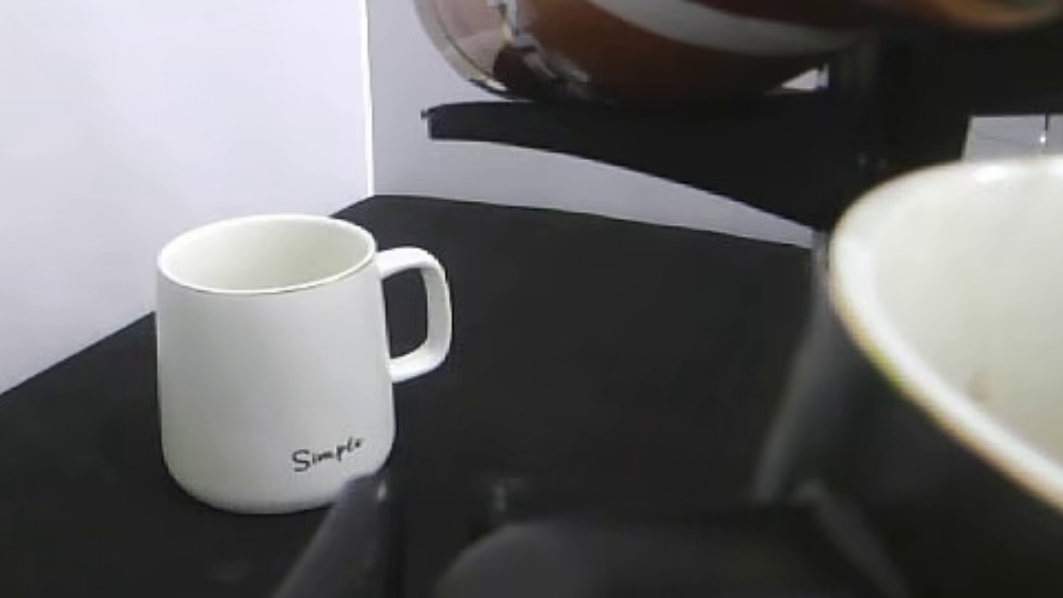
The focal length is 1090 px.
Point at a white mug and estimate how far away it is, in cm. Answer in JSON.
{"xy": [282, 355], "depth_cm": 38.7}
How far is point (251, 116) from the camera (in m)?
0.65
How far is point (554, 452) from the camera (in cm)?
43.7
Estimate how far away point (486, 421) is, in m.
0.46
